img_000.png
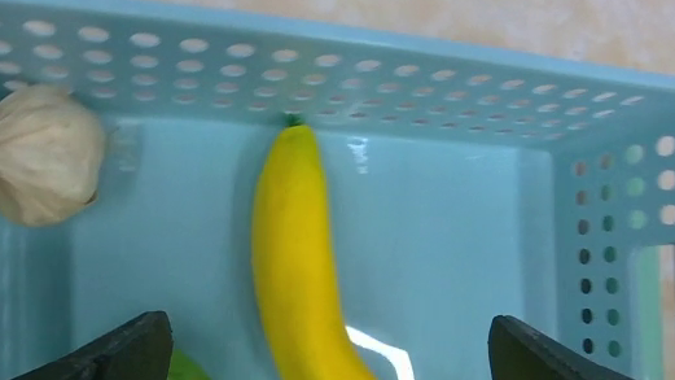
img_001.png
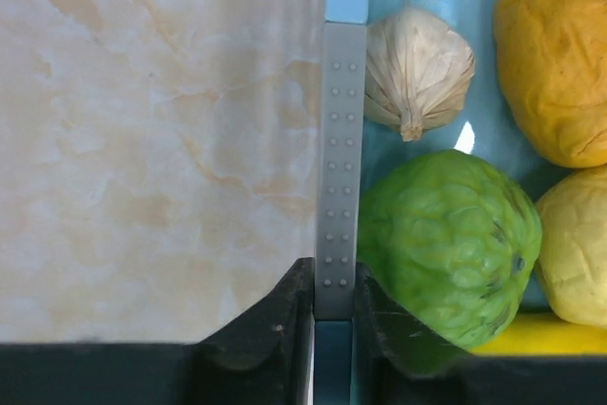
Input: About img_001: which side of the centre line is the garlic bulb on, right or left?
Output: Right
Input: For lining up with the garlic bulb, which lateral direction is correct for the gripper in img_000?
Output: Left
